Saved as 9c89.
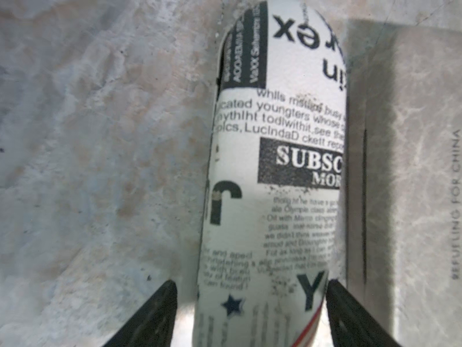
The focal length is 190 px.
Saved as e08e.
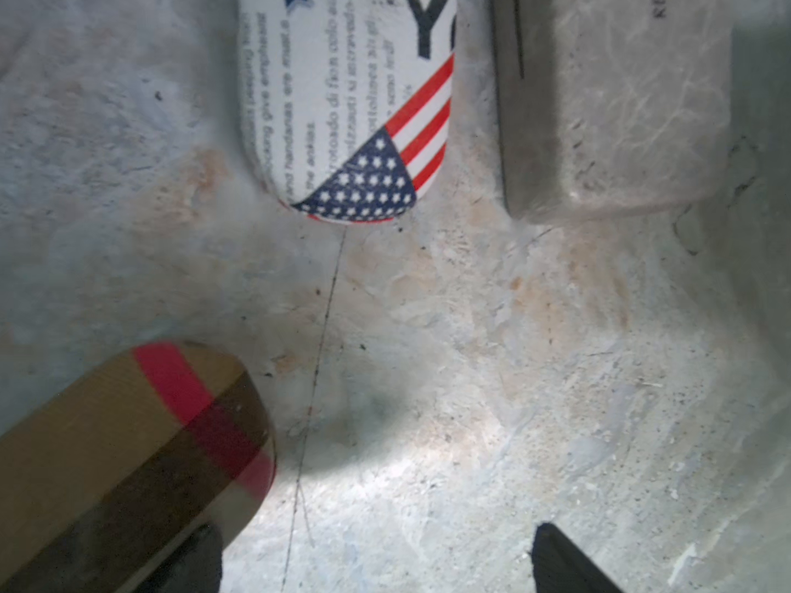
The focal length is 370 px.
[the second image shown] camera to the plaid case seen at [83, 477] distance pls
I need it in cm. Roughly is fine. 10cm.
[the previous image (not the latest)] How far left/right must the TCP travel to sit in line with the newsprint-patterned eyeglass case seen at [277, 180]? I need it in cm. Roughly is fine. 1cm to the right.
